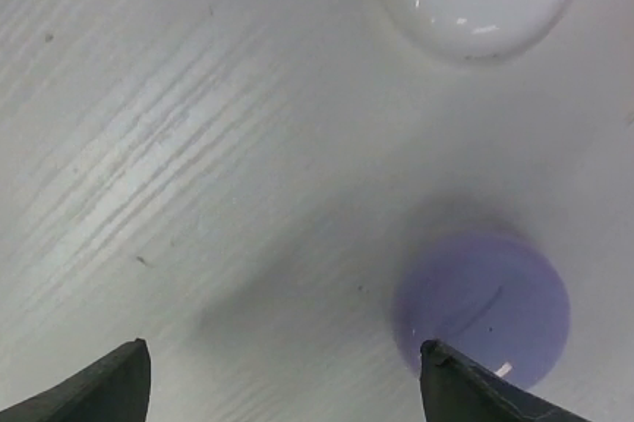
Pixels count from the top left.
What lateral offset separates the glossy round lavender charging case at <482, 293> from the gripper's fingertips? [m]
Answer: Just about 0.056 m right.
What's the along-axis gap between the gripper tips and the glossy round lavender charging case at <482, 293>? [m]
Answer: Looks like 0.019 m.
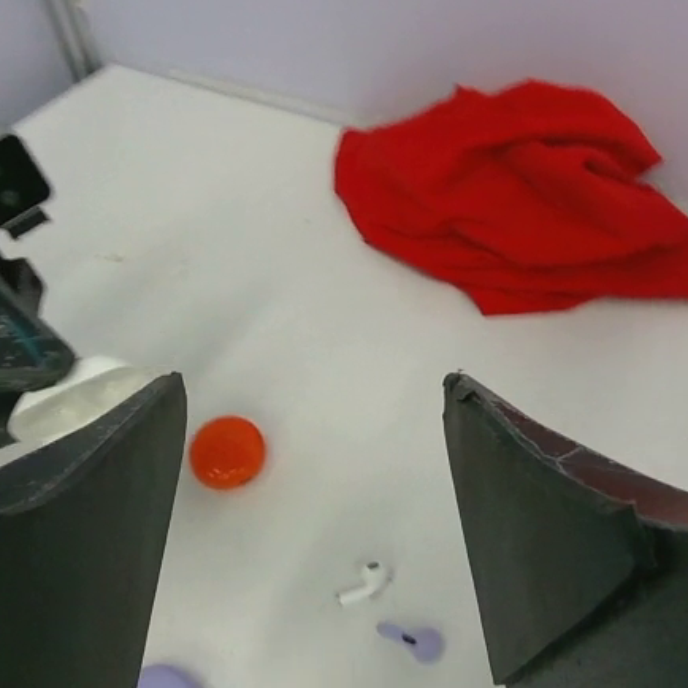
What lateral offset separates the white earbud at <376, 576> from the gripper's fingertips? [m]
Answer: Just about 0.033 m right.
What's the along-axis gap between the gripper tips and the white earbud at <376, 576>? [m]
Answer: Looks like 0.023 m.
